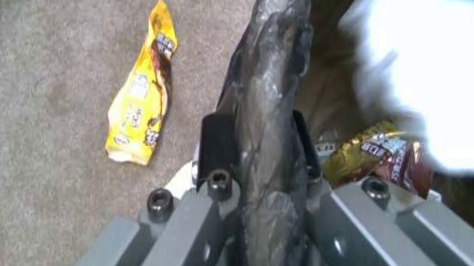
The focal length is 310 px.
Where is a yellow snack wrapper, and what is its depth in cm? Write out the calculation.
Pixel: (138, 107)
Endpoints: (127, 77), (170, 89)
Apparent size = √((170 − 127)² + (89 − 77)²) = 45 px
Real size ≈ 6.8 cm
Depth = focal length × real size / apparent size = 310 × 6.8 / 45 = 46.8 cm
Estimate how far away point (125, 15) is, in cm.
53.3
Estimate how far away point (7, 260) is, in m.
0.370
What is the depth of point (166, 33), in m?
0.496
